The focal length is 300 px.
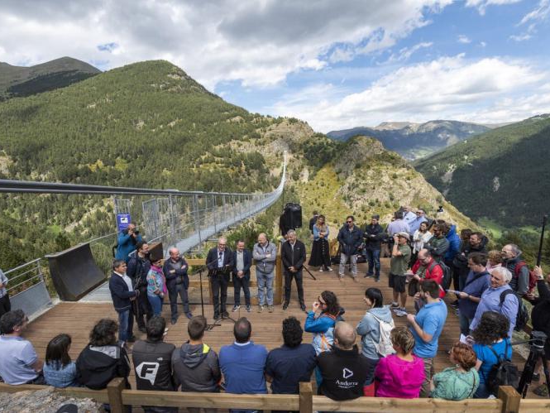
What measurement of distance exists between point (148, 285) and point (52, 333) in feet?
5.92

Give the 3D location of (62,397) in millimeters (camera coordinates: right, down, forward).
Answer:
(-1736, 1558, 2387)

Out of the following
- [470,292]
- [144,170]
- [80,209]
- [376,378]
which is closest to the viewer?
[376,378]

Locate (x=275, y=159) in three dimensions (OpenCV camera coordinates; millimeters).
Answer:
(-64, -11226, 71090)

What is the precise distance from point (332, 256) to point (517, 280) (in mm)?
4867

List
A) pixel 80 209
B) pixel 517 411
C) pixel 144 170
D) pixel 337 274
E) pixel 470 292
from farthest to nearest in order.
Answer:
pixel 144 170
pixel 80 209
pixel 337 274
pixel 470 292
pixel 517 411

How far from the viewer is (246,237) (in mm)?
15557

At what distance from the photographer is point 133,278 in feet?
16.4

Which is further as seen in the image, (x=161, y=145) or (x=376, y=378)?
(x=161, y=145)

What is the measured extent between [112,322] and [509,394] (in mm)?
3325

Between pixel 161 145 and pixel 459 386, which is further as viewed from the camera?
pixel 161 145

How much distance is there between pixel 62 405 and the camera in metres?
2.30

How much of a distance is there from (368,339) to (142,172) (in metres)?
64.5

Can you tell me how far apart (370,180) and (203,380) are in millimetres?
55983

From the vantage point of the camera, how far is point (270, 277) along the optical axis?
5.95 m

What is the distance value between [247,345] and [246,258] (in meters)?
2.99

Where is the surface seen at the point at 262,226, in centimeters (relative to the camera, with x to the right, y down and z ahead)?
(-112, 175, 2646)

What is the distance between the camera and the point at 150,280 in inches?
197

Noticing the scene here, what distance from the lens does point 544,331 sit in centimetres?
364

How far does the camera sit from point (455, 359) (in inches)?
104

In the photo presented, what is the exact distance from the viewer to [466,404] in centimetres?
239

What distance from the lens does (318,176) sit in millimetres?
65751
